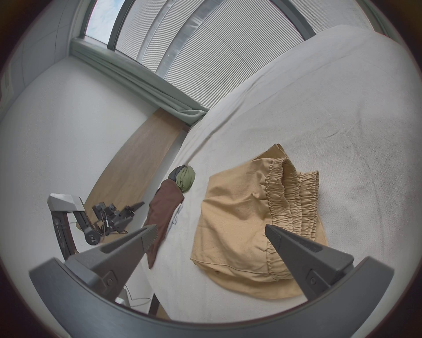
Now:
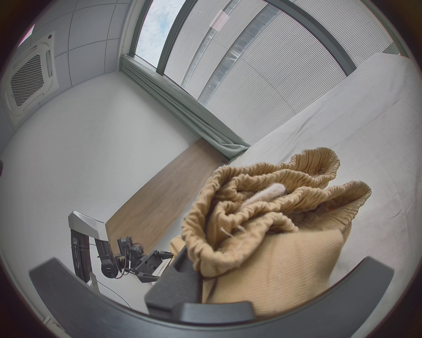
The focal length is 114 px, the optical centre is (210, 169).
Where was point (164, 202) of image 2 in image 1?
[131, 176]
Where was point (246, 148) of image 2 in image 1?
[204, 112]
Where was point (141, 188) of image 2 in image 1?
[106, 167]
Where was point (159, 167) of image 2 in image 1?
[120, 144]
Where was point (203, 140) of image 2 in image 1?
[161, 109]
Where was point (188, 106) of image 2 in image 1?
[143, 78]
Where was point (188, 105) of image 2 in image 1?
[143, 76]
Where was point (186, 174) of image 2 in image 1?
[148, 146]
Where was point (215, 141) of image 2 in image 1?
[174, 110]
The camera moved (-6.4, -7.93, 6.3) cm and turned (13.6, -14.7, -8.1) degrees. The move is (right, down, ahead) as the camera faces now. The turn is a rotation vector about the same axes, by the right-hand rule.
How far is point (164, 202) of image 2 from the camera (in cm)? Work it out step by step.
Match in image 1: (131, 176)
Lens distortion: too large to triangulate
Depth ≈ 88.8 cm
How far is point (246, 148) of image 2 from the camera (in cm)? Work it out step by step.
Match in image 1: (204, 112)
Lens distortion: small
Without the rotation = (204, 112) rotated by (-13.6, 14.7, 8.1) degrees = (239, 144)
Disparity in x = 239 - 246 = -7 px, too small to triangulate
Depth ≈ 119.6 cm
